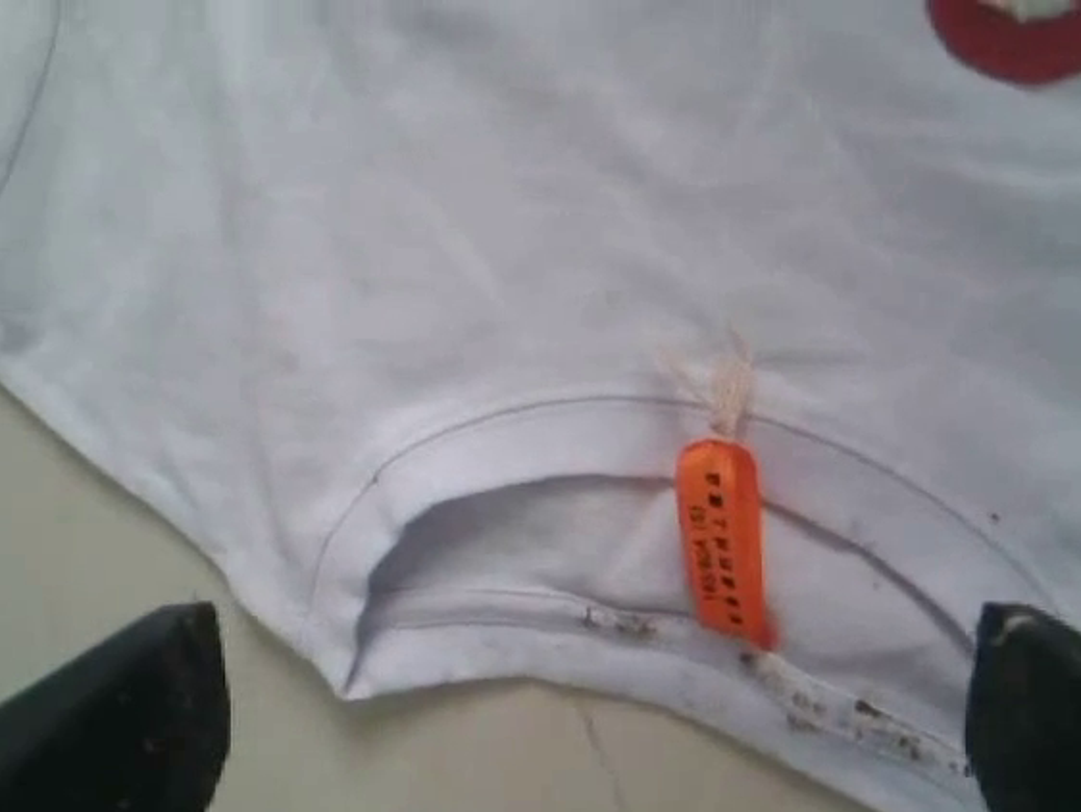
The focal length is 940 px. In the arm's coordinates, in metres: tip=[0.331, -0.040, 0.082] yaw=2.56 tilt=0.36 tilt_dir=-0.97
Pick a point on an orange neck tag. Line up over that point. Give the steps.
Orange neck tag: pixel (726, 541)
Spot straight below the gripper: (735, 483)
Error right in the image ≈ -0.002 m
Error up in the image ≈ -0.013 m
Image right, in the arm's axes = (cos(yaw), sin(yaw)) = (cos(2.56), sin(2.56)) = (-0.836, 0.549)
Image up, in the arm's axes = (-sin(yaw), cos(yaw)) = (-0.549, -0.836)
Move = error right × image right + error up × image up = -0.002 × (-0.836, 0.549) + (-0.013) × (-0.549, -0.836) = (0.009, 0.010) m
Goal = tip + move = (0.331, -0.040) + (0.009, 0.010) = (0.340, -0.030) m
Length of the move = √(0.009² + 0.010²) = 0.013 m
Lined up already (within 0.02 m)? 0.013 < 0.02, so yes
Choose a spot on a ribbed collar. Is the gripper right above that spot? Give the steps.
Ribbed collar: pixel (560, 616)
Spot straight below the gripper: (735, 483)
Error right in the image ≈ -0.046 m
Error up in the image ≈ -0.043 m
Image right, in the arm's axes = (cos(yaw), sin(yaw)) = (cos(2.56), sin(2.56)) = (-0.836, 0.549)
Image up, in the arm's axes = (-sin(yaw), cos(yaw)) = (-0.549, -0.836)
Move = error right × image right + error up × image up = -0.046 × (-0.836, 0.549) + (-0.043) × (-0.549, -0.836) = (0.062, 0.011) m
Goal = tip + move = (0.331, -0.040) + (0.062, 0.011) = (0.393, -0.029) m
Length of the move = √(0.062² + 0.011²) = 0.063 m
Lined up (within 0.02 m)? 0.063 ≥ 0.02, so no
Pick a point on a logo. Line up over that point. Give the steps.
Logo: pixel (1037, 29)
Spot straight below the gripper: (735, 483)
Error right in the image ≈ 0.050 m
Error up in the image ≈ 0.090 m
Image right, in the arm's axes = (cos(yaw), sin(yaw)) = (cos(2.56), sin(2.56)) = (-0.836, 0.549)
Image up, in the arm's axes = (-sin(yaw), cos(yaw)) = (-0.549, -0.836)
Move = error right × image right + error up × image up = 0.050 × (-0.836, 0.549) + 0.090 × (-0.549, -0.836) = (-0.091, -0.048) m
Goal = tip + move = (0.331, -0.040) + (-0.091, -0.048) = (0.240, -0.088) m
Length of the move = √((-0.091)² + (-0.048)²) = 0.103 m
Lined up already (within 0.02 m)? 0.103 ≥ 0.02, so no
